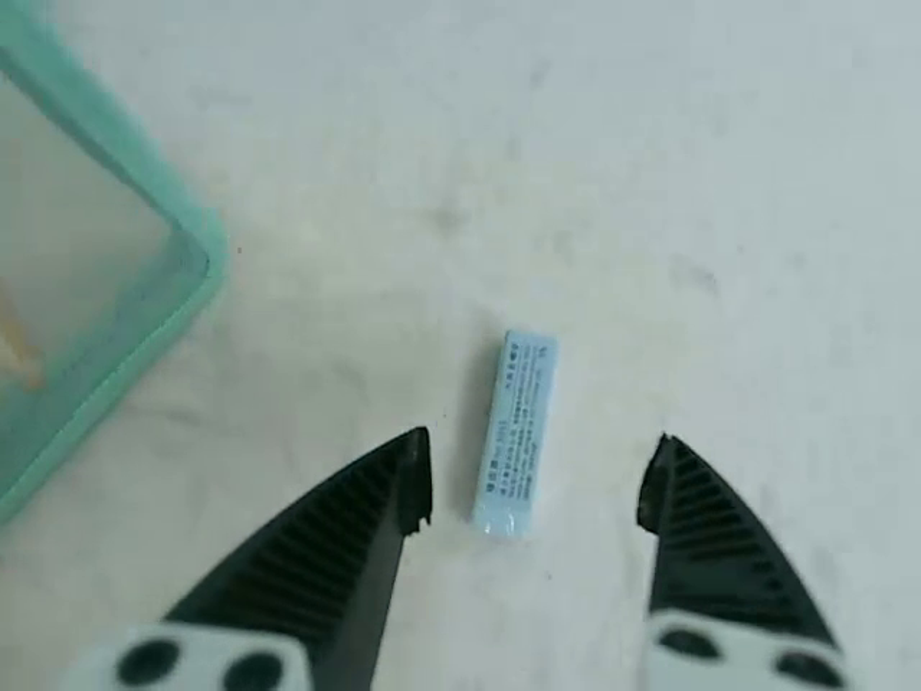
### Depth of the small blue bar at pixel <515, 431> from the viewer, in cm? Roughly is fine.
~18 cm

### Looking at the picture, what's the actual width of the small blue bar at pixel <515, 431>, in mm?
~15 mm

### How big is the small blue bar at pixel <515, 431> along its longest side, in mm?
~57 mm

